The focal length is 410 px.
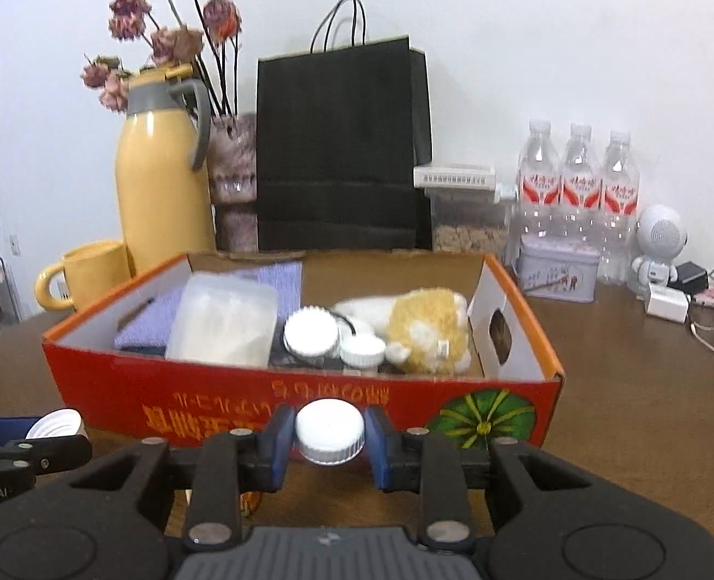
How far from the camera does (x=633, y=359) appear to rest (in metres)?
0.323

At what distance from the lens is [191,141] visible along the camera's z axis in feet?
1.646

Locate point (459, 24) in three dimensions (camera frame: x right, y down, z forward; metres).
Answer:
(0.161, -0.407, 0.512)

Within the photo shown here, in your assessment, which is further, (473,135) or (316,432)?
(473,135)

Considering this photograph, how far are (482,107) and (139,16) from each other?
550 mm

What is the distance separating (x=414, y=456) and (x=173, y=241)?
50.4cm

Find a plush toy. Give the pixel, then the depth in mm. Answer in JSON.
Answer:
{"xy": [420, 333], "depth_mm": 255}

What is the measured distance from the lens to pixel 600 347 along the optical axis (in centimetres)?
34.9

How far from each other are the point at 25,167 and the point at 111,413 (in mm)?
1394

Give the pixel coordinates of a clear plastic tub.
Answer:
[224,322]

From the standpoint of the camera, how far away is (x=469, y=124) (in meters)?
0.565

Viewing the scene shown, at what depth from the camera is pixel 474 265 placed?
1.274 ft

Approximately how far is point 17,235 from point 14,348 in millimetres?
1278

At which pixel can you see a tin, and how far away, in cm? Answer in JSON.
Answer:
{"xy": [559, 275], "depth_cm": 46.0}

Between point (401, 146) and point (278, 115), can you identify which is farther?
point (278, 115)

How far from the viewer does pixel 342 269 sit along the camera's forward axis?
408 millimetres

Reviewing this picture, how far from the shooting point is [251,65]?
2.128 ft

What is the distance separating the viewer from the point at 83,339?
25.7 centimetres

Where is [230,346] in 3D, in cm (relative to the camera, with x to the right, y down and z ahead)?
(-7.8, 3.4, 24.1)

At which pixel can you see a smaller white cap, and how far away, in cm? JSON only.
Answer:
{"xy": [330, 432], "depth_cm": 13.0}

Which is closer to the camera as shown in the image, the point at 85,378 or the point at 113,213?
the point at 85,378
